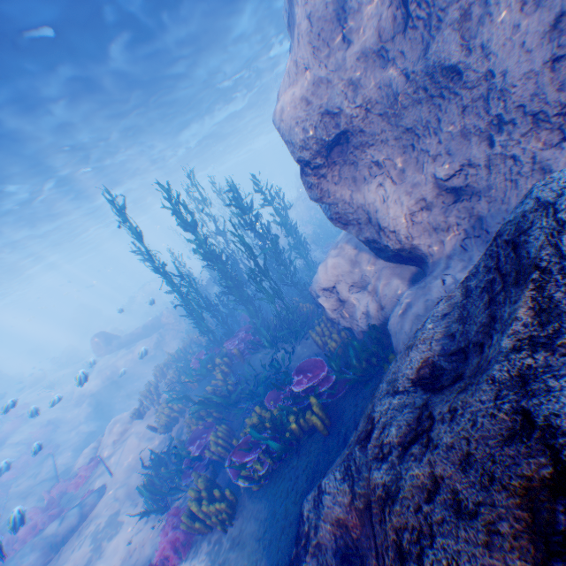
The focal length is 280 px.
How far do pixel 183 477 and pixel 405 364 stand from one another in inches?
306

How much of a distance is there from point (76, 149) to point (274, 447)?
17997 millimetres

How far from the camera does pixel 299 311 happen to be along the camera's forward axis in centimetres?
1158

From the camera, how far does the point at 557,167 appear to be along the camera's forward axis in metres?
4.32

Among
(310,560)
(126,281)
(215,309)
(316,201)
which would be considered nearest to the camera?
(310,560)

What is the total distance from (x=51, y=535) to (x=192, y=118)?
79.0ft

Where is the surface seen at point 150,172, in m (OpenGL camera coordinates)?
(-13.02, 10.93, -27.88)

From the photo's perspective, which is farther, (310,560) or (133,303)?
(133,303)

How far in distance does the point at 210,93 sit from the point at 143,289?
27774mm

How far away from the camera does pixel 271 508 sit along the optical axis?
5512 mm

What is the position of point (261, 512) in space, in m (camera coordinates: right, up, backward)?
(-0.43, -4.56, -5.62)

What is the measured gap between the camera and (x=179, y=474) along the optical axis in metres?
8.20

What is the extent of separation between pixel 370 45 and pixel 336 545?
8697 mm

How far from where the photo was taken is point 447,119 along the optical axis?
5.38 meters

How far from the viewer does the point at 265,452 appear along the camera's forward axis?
252 inches

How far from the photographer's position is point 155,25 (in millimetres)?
10508

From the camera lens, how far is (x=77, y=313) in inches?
1742

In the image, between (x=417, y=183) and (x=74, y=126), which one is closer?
(x=417, y=183)

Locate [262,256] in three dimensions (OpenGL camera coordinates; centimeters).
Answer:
(-135, 176, -1844)

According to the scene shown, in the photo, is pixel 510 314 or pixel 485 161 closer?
pixel 510 314

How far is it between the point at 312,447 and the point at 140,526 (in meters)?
6.44

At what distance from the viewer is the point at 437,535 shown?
2100mm

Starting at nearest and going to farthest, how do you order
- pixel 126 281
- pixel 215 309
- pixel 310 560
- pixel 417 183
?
pixel 310 560, pixel 417 183, pixel 215 309, pixel 126 281
